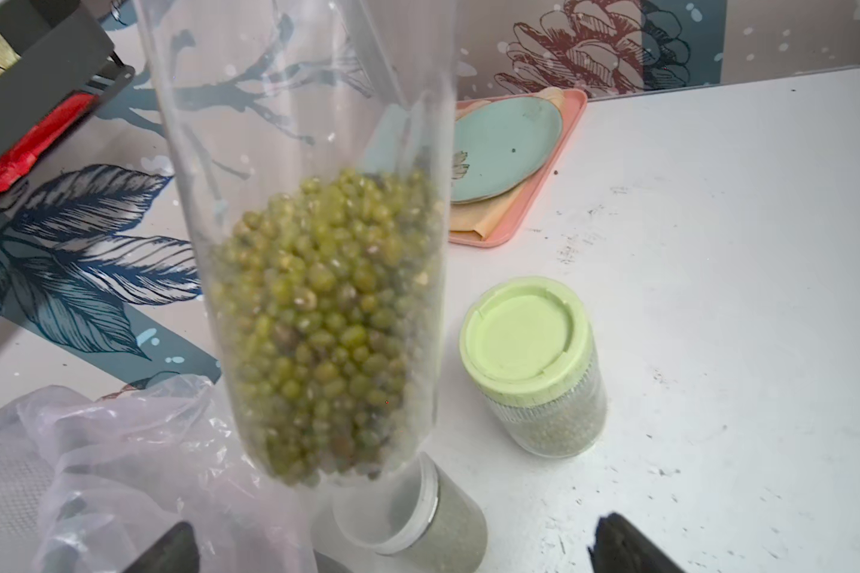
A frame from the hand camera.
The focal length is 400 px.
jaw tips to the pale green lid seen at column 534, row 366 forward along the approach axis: 13.5 cm.
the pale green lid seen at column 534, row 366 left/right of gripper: Right.
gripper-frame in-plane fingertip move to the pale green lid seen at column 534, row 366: 8.4 cm to the right / 4.8 cm down.
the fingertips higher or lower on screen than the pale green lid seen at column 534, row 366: Lower.
